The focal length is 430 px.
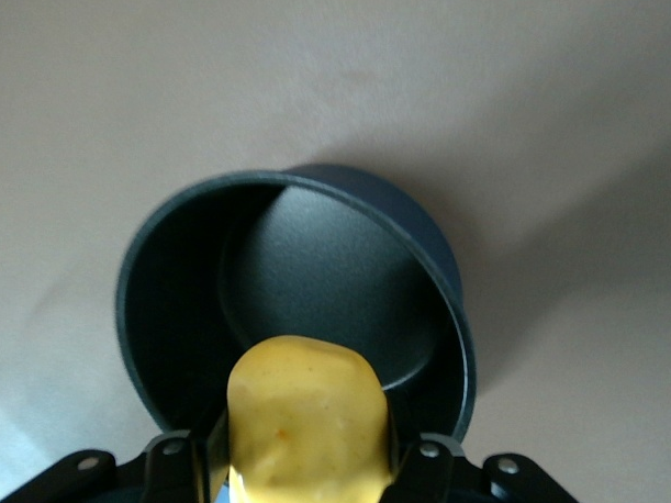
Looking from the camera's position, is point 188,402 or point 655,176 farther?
point 188,402

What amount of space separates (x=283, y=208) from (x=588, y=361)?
0.624ft

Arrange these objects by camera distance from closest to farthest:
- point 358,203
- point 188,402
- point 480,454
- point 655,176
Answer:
point 358,203 → point 655,176 → point 188,402 → point 480,454

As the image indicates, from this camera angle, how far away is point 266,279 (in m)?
0.258

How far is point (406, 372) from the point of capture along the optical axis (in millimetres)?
248

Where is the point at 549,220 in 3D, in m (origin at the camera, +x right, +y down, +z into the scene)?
(0.111, -0.016, 0.217)

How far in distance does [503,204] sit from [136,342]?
20.1 cm

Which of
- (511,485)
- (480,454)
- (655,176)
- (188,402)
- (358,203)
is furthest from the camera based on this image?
(480,454)

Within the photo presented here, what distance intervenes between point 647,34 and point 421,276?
0.149 meters

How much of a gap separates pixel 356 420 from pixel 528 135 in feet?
0.530

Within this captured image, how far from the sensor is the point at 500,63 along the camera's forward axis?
20.4 cm

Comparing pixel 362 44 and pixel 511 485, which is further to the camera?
pixel 362 44

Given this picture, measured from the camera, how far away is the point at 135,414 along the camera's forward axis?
34.5cm

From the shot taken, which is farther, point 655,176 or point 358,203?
point 655,176

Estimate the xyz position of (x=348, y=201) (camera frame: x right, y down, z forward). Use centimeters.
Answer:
(0.5, -2.0, 16.7)

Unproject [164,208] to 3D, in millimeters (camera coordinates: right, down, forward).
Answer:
(-75, -19, 186)

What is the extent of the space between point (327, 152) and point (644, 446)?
0.245m

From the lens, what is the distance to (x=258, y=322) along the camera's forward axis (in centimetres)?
26.8

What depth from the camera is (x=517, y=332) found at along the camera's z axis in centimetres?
23.8

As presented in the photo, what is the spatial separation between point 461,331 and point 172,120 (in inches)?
8.24

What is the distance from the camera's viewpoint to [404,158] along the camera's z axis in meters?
0.229

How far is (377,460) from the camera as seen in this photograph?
13.3 cm

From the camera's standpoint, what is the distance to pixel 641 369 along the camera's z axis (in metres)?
0.224
